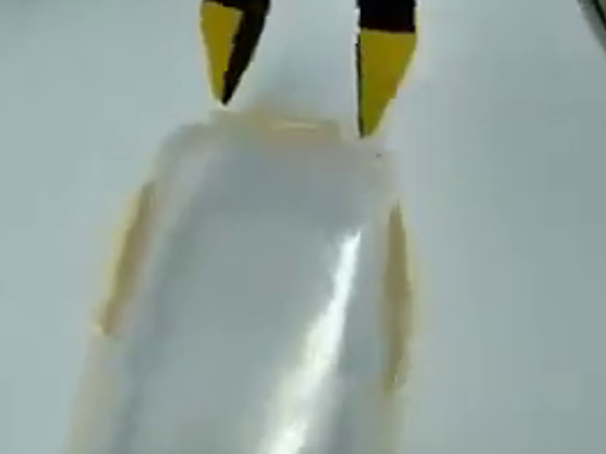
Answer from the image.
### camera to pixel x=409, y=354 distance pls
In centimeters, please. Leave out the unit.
24.1

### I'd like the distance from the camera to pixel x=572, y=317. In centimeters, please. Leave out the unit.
26.2

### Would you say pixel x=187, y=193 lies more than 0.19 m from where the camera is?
yes

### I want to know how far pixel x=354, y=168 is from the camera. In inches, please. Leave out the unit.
12.2

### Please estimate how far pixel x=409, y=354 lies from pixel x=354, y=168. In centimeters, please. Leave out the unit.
12.4

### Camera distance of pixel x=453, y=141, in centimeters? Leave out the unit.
33.4

